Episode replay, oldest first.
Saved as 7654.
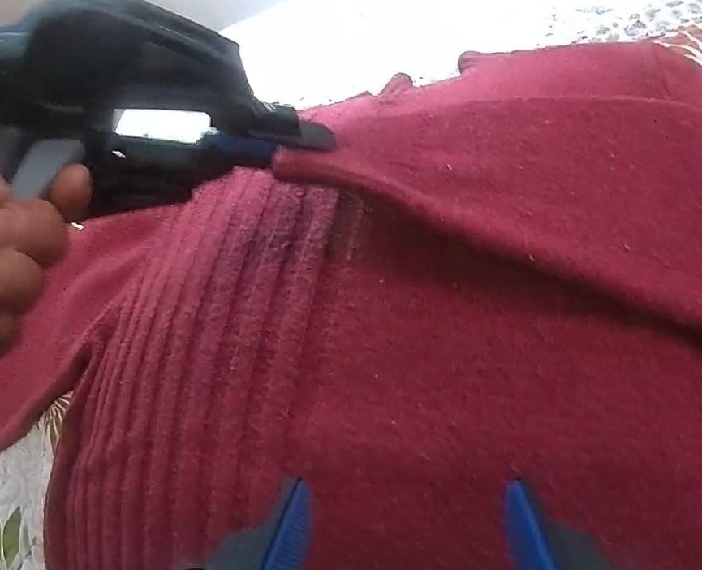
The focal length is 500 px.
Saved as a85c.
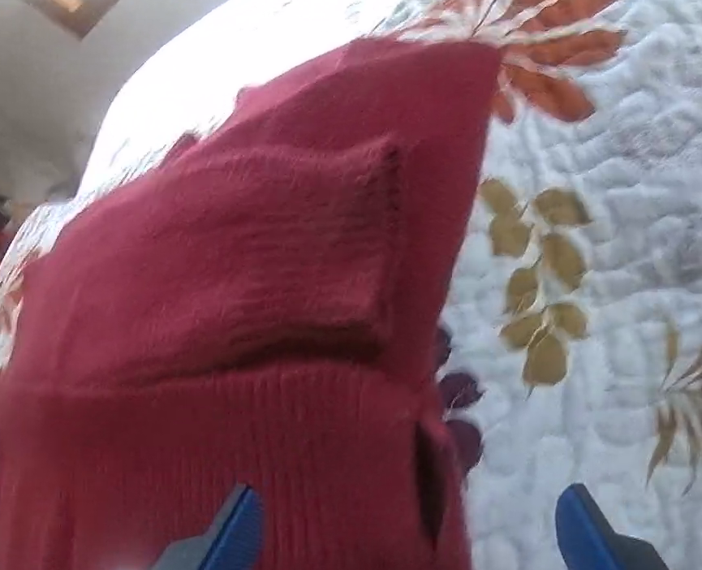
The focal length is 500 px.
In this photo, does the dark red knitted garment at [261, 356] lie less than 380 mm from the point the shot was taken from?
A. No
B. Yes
B
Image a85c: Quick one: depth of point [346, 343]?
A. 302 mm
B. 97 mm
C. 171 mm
C
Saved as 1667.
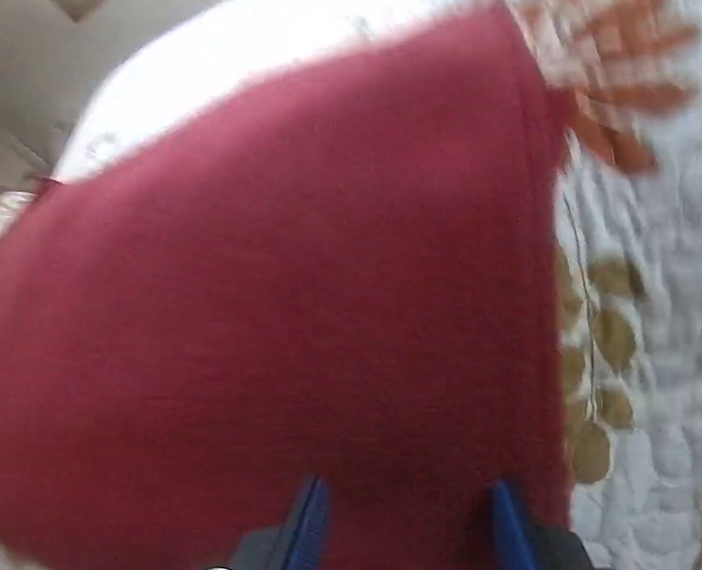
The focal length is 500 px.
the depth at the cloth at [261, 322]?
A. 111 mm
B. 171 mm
B
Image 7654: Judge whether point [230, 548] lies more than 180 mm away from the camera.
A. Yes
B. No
B
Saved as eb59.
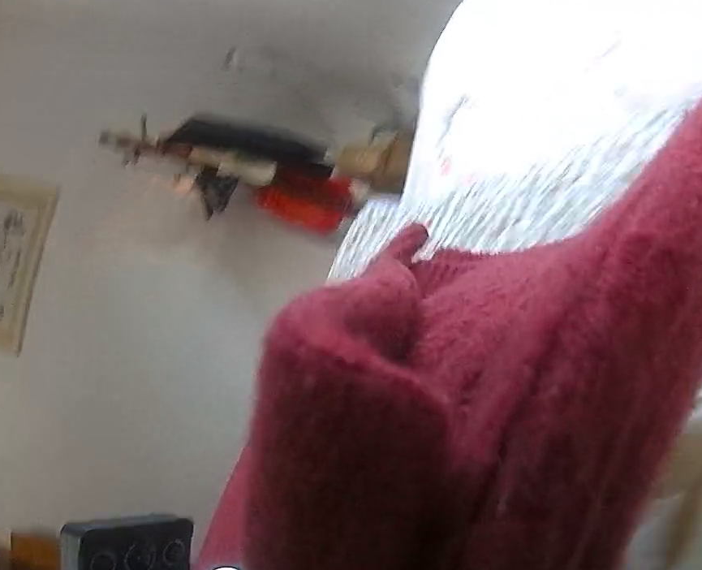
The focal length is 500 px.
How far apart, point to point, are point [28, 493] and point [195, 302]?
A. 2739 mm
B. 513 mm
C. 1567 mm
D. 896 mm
C
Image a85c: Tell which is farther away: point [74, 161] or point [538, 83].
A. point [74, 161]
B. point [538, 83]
A
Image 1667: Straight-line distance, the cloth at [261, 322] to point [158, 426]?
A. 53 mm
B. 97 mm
A
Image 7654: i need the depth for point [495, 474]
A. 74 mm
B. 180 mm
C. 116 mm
B
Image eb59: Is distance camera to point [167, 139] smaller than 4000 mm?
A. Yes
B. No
A
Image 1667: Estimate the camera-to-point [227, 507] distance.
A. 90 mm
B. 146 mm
B
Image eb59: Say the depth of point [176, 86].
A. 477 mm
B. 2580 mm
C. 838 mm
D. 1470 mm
B
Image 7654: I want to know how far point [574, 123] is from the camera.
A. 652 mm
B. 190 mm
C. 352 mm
B
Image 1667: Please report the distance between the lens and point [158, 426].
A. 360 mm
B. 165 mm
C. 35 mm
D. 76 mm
B
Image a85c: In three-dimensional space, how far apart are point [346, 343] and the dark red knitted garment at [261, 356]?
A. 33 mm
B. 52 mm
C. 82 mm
A
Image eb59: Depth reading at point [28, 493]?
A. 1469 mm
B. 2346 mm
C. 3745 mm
B
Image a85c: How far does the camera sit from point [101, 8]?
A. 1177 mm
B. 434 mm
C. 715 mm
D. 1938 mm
D
